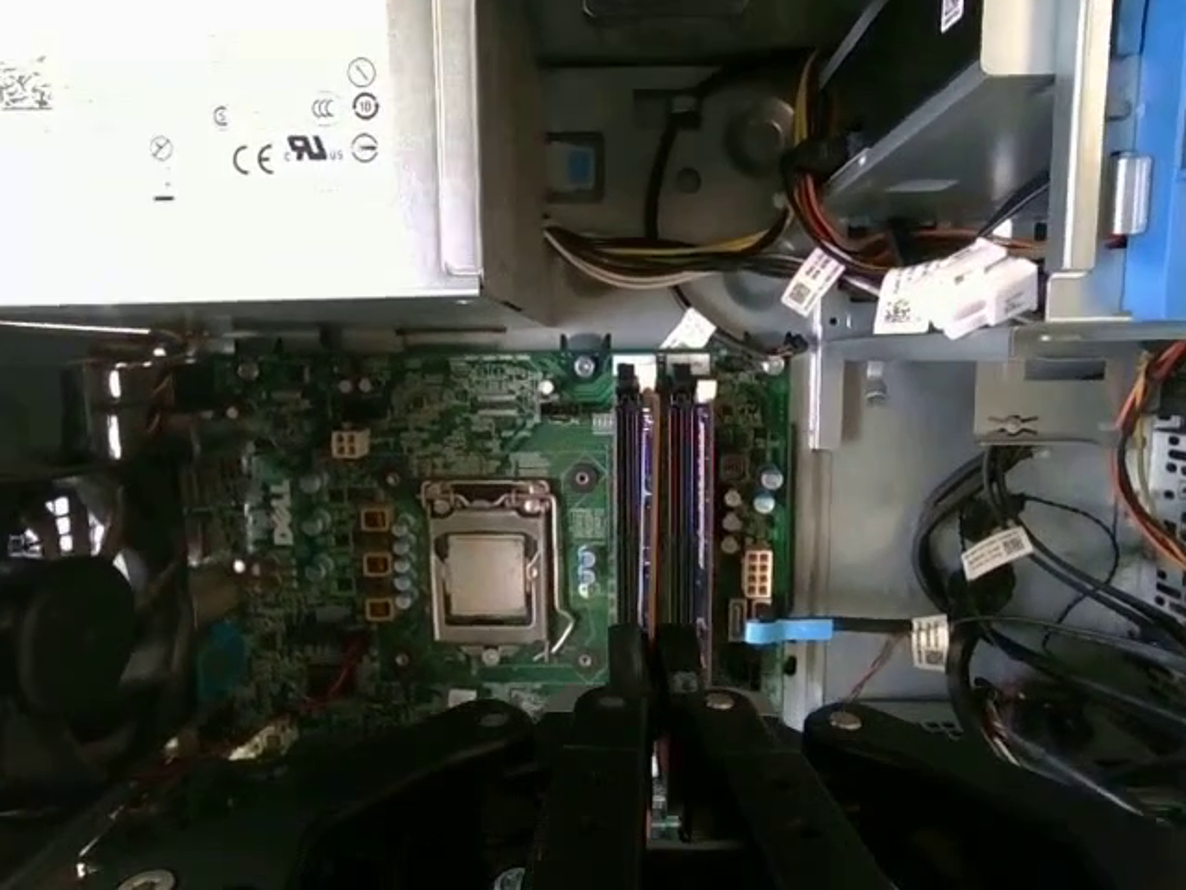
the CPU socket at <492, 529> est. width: 4.9cm.
